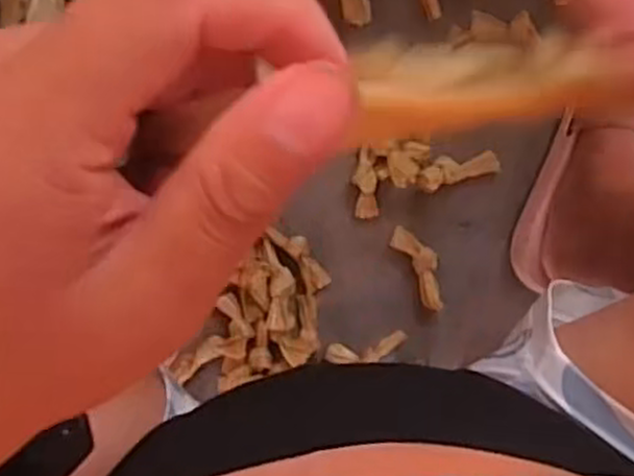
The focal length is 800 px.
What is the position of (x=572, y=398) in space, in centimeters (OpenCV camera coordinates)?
(12.6, 7.9, 39.2)

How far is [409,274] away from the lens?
71.9 cm

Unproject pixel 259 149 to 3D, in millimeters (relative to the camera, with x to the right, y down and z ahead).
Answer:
(-10, -16, 142)

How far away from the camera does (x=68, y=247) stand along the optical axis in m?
0.15

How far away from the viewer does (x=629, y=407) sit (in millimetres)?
367

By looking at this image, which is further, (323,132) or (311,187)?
(311,187)

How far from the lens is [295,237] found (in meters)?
0.70

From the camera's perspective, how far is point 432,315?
0.72 metres

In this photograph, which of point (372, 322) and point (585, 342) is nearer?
point (585, 342)

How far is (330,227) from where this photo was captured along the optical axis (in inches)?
28.14

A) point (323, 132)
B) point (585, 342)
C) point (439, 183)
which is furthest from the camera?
point (439, 183)

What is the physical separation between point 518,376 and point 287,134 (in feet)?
1.05

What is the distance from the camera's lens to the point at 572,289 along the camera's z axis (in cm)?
52.4

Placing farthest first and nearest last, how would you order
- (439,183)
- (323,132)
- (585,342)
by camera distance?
(439,183)
(585,342)
(323,132)

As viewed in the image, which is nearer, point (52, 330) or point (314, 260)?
point (52, 330)

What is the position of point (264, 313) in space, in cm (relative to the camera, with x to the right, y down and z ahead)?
(-4.7, 6.7, 70.6)

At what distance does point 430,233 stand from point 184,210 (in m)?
0.58

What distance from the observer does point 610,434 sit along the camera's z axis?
368 mm

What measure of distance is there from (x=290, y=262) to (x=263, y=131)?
57.0cm

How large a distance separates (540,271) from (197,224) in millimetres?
592

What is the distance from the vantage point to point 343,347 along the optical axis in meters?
0.72

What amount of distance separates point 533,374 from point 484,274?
30.6 cm

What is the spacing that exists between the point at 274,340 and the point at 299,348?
24mm
